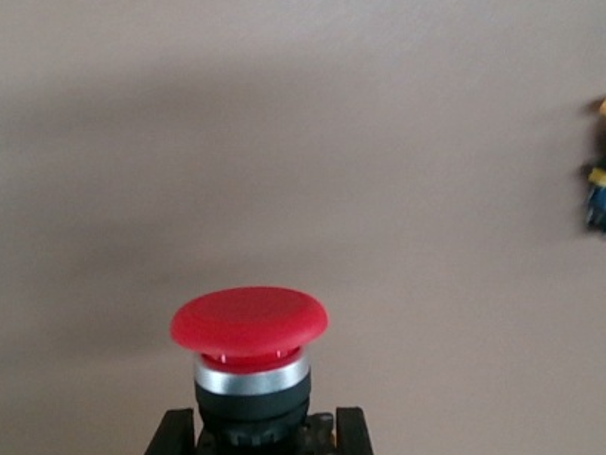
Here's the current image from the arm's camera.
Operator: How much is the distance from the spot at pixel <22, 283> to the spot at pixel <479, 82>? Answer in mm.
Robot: 280
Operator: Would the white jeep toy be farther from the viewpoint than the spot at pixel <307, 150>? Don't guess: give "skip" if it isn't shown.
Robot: skip
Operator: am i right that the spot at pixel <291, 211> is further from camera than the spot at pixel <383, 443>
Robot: No.
